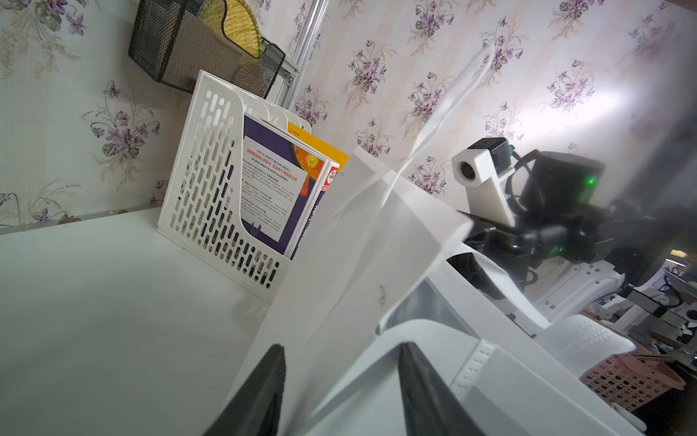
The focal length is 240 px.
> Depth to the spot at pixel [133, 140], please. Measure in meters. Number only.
0.462
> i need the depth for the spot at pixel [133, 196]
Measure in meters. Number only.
0.503
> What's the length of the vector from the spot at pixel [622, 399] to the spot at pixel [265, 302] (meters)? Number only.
1.025
